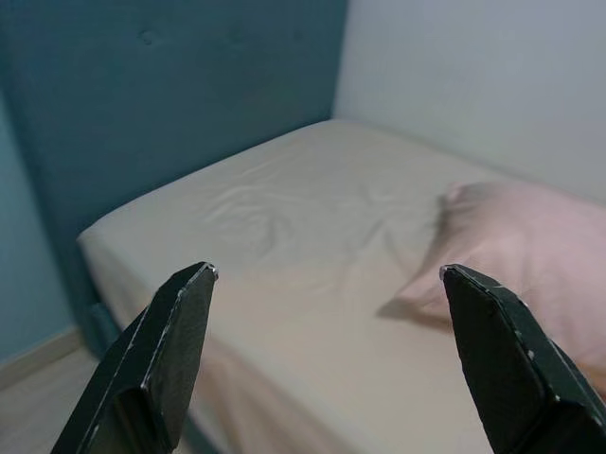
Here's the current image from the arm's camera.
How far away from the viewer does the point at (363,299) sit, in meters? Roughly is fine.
0.59 m

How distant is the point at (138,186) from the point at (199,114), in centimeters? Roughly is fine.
20 cm

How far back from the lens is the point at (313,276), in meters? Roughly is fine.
0.63 m

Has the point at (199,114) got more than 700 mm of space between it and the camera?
Yes

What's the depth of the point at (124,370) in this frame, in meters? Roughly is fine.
0.07 m

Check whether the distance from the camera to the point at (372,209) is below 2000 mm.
Yes

